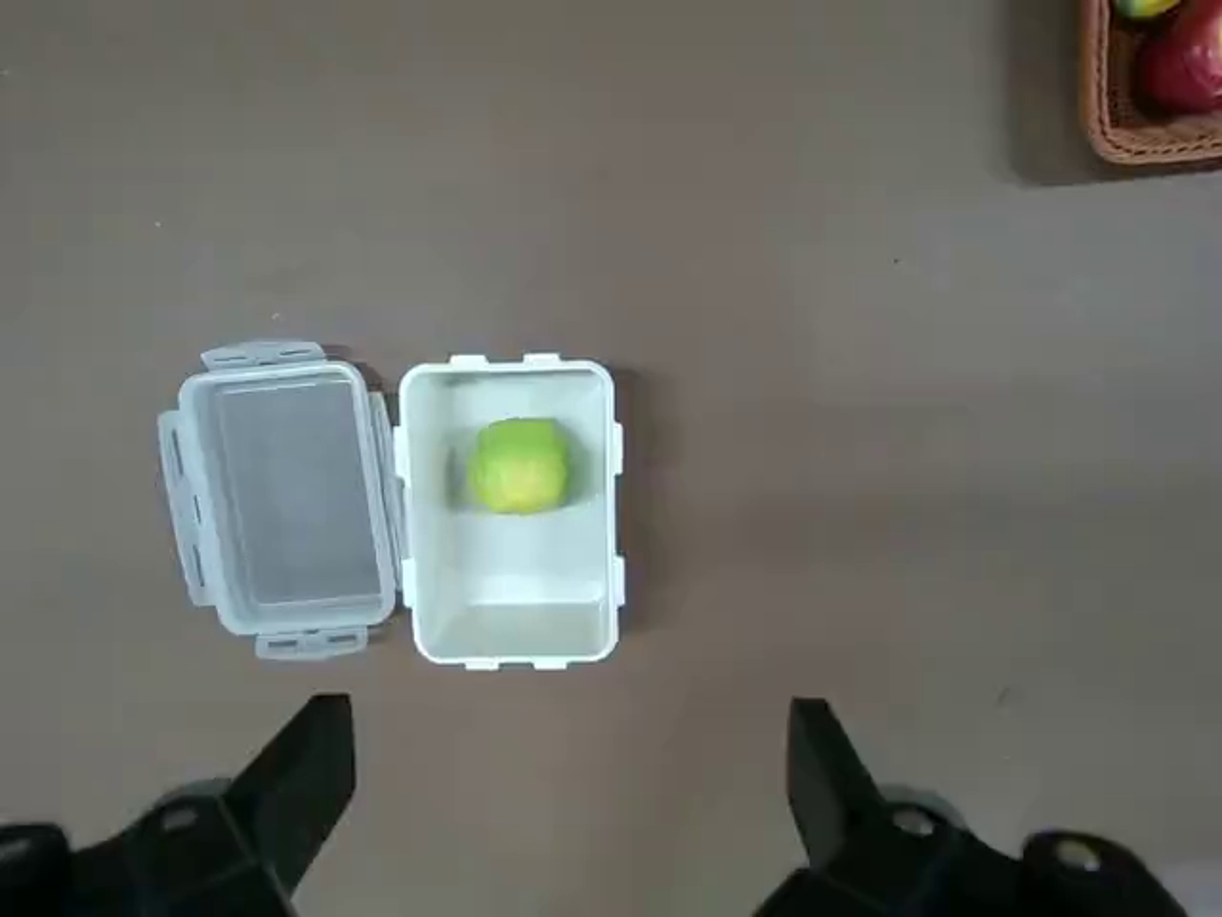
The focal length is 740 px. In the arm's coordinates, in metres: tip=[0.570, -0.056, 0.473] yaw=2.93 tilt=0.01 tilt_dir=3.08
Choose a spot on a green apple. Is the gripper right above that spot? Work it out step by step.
Green apple: at (520, 463)
Where the gripper would land: (603, 475)
Offset right in the picture ~ -0.059 m
Offset up in the picture ~ 0.009 m
Picture right, in the arm's axes = (cos(yaw), sin(yaw)) = (cos(2.93), sin(2.93)) = (-0.978, 0.210)
Picture up, in the arm's axes = (-sin(yaw), cos(yaw)) = (-0.210, -0.978)
Move = offset right * picture right + offset up * picture up = -0.059 * (-0.978, 0.210) + 0.009 * (-0.210, -0.978) = (0.056, -0.021) m
Goal = tip + move = (0.570, -0.056) + (0.056, -0.021) = (0.626, -0.077) m
Distance to move = sqrt(0.056**2 + (-0.021)**2) = 0.060 m
Lined up (within 0.02 m)? 0.060 >= 0.02, so no
